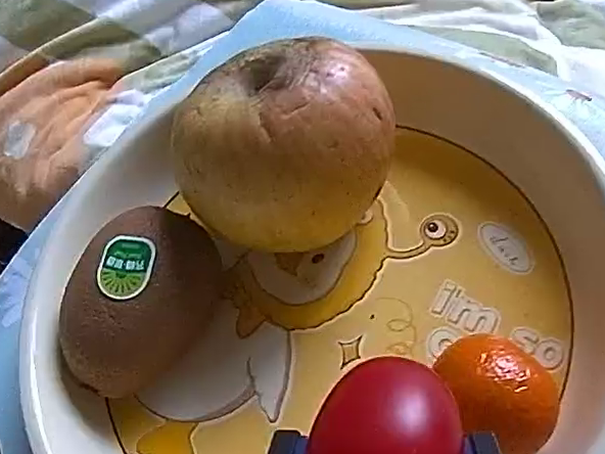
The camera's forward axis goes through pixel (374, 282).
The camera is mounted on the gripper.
Suppose the camera sits at the origin with axes x right, y down, z forward. Where, in m, is the green sticker?
Answer:
-0.078, -0.009, 0.184
Taking the camera as the origin, where is the wrinkled apple? Express it as x, y, z in m along x right, y down, z forward.
Answer:
-0.026, -0.041, 0.167
Determine the 3D coordinates of the small mandarin in the camera frame, defined as x right, y down, z forward, and express them in m.
Answer:
0.030, 0.024, 0.155
